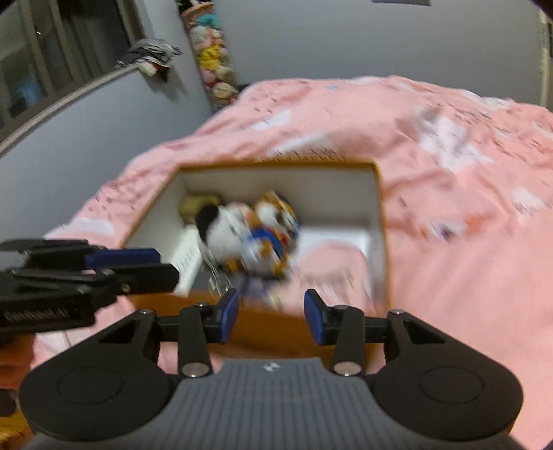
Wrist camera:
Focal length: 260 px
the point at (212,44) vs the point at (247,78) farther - The point at (247,78)
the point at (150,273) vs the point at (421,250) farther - The point at (421,250)
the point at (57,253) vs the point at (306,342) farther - The point at (306,342)
